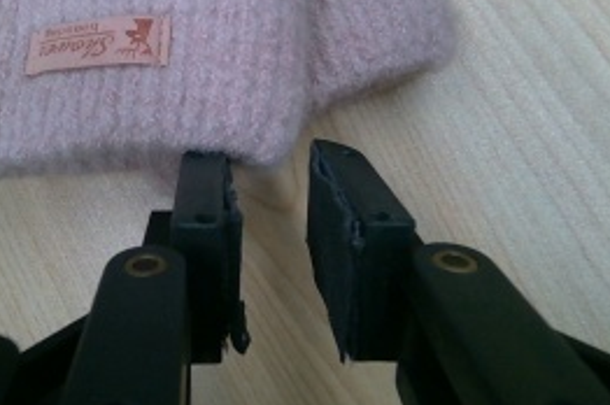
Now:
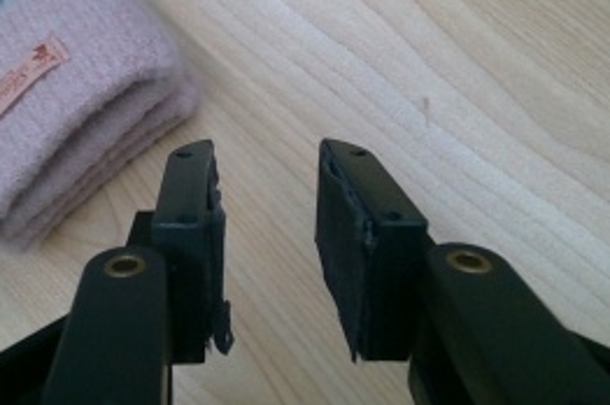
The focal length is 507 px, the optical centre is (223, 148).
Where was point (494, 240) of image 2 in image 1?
out of view
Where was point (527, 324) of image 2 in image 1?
on the gripper
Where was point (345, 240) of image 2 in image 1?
on the gripper
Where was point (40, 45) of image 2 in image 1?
moved
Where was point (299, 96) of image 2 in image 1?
[576, 78]
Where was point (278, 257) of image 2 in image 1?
hidden
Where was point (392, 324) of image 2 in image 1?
on the gripper
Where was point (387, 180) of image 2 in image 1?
on the gripper
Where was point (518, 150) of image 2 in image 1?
out of view
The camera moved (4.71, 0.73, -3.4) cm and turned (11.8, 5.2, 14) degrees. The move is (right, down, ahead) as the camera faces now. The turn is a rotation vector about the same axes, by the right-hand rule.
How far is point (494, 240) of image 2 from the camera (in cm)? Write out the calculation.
Same point in image 1: out of view, so can't triangulate
Depth ≈ 15.4 cm
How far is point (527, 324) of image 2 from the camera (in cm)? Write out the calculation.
Same point in image 1: it moves with the camera, so can't triangulate
Depth ≈ 5.8 cm
